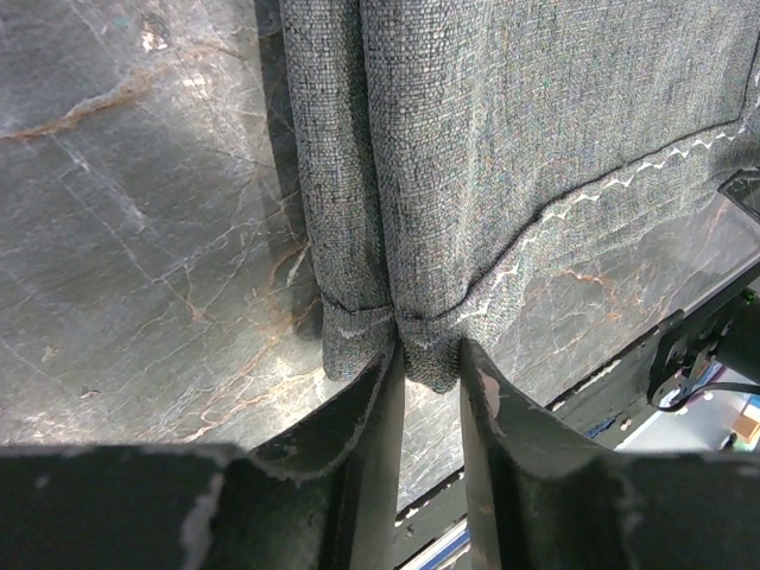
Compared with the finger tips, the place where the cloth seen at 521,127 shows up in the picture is higher.
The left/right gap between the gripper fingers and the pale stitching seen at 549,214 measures 4 cm right.
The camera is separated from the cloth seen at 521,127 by 17 cm.
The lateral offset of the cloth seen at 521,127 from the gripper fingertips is 3 cm right.
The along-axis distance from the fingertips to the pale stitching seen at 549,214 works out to 6 cm.
